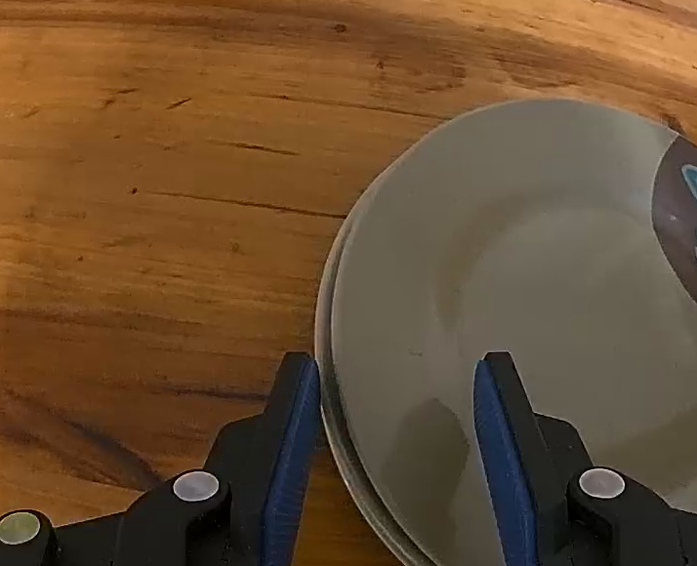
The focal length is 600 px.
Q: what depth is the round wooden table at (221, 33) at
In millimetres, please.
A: 211
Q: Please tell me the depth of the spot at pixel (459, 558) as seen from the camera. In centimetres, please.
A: 10.8
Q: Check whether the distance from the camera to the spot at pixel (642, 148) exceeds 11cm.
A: yes
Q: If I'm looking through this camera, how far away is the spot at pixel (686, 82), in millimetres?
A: 236
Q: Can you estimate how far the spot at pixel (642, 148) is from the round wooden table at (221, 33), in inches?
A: 6.2
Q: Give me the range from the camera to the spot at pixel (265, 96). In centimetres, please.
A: 19.9
